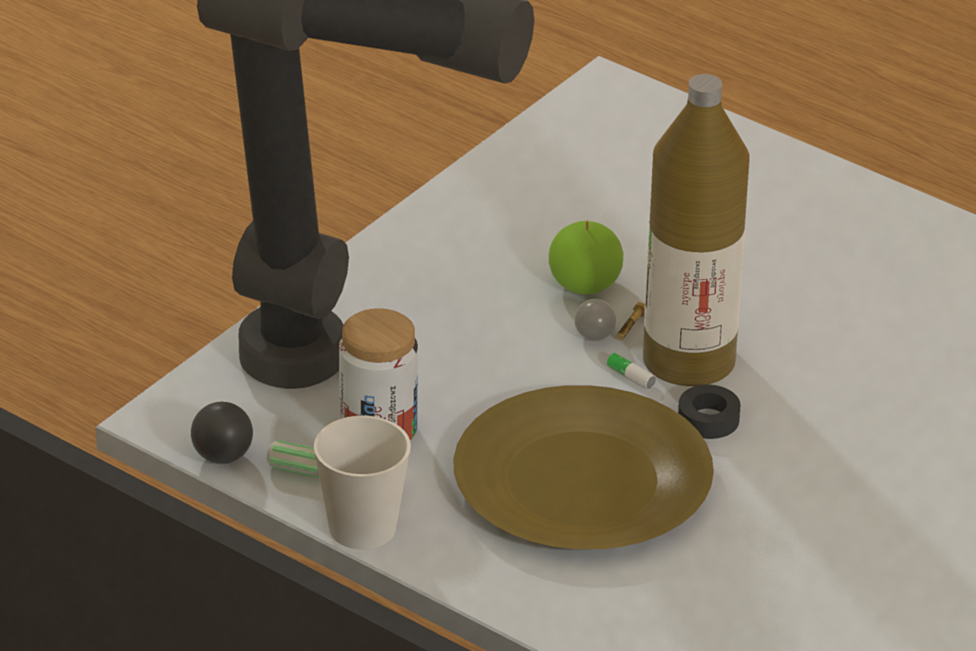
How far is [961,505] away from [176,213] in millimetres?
1752

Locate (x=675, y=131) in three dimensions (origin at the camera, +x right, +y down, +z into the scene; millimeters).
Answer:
(169, -175, 3590)

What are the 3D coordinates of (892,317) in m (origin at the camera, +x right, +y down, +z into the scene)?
(0.388, -0.008, 3.813)

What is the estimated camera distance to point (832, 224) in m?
3.93

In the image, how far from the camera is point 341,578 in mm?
4538

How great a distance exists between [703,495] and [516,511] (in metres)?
0.17

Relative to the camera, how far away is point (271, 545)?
458.3cm

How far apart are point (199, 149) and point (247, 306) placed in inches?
13.75

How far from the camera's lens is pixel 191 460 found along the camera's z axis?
3.62 m

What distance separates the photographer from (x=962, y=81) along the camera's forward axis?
537.8 cm

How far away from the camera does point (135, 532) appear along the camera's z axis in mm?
3126

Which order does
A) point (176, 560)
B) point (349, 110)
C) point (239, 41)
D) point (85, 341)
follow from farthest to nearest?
point (349, 110) > point (85, 341) > point (239, 41) > point (176, 560)

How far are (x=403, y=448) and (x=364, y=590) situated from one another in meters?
1.03

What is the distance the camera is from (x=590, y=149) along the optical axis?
13.224 feet

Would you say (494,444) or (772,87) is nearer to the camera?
(494,444)

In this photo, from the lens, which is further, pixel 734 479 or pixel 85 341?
pixel 85 341

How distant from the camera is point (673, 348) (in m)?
3.70

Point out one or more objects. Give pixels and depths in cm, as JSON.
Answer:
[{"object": "bolt", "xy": [631, 320], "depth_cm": 378.6}, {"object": "cup", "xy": [362, 479], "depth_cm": 346.2}]
